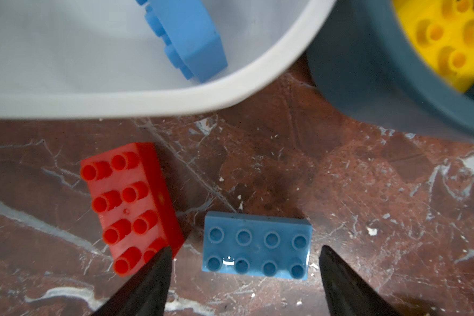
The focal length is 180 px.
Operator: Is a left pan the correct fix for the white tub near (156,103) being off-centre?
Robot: yes
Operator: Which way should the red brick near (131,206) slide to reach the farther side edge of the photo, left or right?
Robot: right
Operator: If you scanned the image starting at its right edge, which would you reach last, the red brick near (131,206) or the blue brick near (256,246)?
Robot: the red brick
